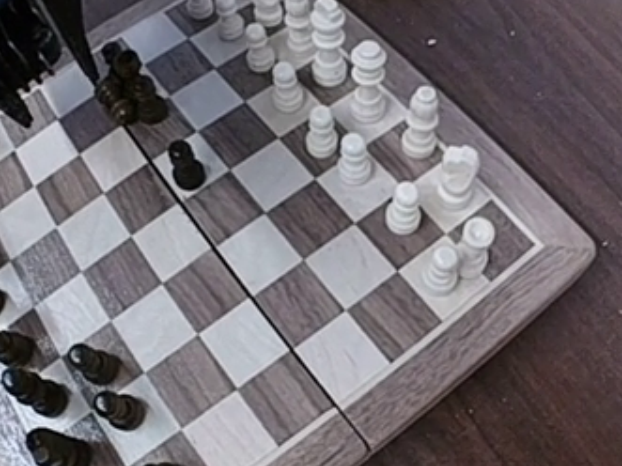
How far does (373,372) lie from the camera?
0.26 metres

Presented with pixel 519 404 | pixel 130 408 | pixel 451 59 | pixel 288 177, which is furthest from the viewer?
pixel 451 59

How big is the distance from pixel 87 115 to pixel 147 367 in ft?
0.48

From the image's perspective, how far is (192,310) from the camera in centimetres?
28.1

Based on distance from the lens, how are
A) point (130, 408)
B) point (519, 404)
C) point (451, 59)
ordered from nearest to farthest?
point (130, 408) → point (519, 404) → point (451, 59)

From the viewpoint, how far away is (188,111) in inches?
12.98

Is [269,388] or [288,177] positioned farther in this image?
[288,177]

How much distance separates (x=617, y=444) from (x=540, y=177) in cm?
14.6

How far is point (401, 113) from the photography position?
1.055 ft

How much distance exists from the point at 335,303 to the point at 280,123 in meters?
0.10

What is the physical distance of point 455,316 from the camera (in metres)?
0.27

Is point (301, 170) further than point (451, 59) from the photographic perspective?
No

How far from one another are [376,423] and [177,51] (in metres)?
0.23

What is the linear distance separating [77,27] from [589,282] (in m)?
0.28

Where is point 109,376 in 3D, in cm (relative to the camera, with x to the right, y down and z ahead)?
(-8.9, 6.3, 26.7)

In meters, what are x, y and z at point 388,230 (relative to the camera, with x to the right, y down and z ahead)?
(0.035, -0.001, 0.293)

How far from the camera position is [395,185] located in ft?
1.00

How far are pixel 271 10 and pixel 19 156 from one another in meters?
0.16

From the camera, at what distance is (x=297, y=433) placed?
255mm

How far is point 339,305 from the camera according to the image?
0.28 meters

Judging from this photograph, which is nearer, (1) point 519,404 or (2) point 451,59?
(1) point 519,404

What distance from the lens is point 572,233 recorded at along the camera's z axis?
28.7cm

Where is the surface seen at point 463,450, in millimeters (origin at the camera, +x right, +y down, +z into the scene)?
(68, 98, 271)
